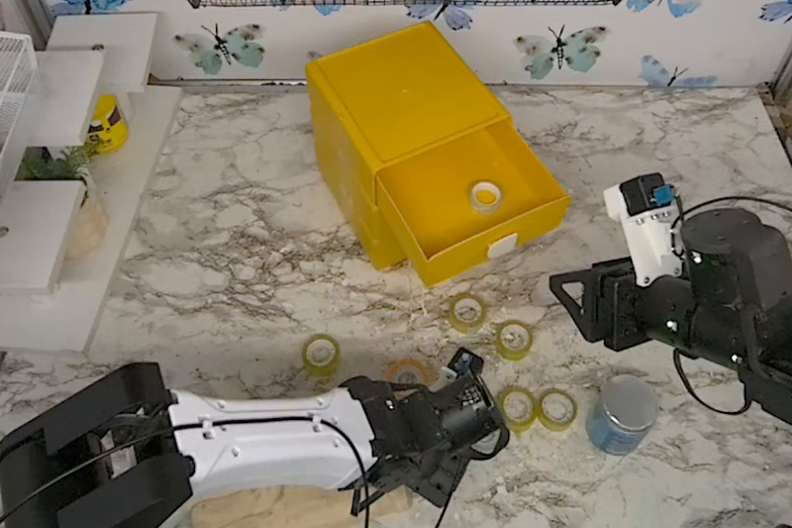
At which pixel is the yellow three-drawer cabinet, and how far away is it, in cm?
(425, 161), 85.5 cm
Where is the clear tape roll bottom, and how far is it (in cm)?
(486, 195), 90.0 cm
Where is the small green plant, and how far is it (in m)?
(46, 162), 0.986 m
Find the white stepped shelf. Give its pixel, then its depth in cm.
(57, 245), 85.5 cm
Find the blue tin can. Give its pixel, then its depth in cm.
(623, 413), 81.2 cm
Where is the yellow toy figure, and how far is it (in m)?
(110, 130), 1.094 m
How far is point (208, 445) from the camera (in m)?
0.47
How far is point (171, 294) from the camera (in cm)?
99.5
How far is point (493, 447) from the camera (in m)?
0.68
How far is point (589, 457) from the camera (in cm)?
86.5
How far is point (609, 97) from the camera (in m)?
1.23
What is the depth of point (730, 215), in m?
0.57
